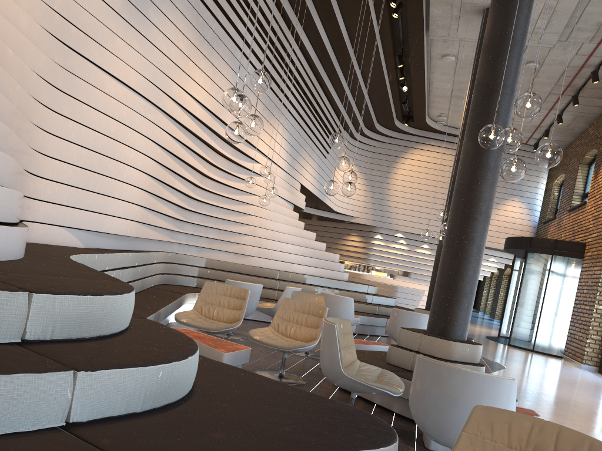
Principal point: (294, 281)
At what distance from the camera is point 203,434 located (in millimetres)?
1687

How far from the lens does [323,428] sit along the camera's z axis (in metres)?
1.97

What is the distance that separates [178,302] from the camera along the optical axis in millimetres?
6931

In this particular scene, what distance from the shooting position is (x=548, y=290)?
40.8 feet

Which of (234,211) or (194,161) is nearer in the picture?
(194,161)

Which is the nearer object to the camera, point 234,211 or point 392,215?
point 234,211

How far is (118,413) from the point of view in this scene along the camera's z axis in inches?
65.6

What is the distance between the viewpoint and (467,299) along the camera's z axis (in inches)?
187

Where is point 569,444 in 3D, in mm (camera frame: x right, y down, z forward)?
(939, 556, 1770)

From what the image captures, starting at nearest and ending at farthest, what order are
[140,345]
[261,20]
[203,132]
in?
1. [140,345]
2. [203,132]
3. [261,20]

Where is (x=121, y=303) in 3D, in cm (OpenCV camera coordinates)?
(-69, 9, 206)

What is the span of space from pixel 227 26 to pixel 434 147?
37.1 ft

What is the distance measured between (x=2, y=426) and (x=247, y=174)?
7762 mm

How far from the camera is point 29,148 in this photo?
12.2 ft

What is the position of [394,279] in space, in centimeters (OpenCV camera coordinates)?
(347, -8, 1812)

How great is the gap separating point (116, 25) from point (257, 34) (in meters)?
3.57

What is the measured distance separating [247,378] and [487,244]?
1584cm

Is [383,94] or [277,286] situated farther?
[383,94]

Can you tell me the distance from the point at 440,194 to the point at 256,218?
30.9 feet

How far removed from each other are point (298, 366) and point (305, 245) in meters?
5.05

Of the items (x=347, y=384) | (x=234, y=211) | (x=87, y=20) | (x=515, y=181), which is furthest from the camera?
(x=234, y=211)

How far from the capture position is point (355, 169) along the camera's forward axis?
1668cm

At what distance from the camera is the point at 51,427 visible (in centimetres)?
152
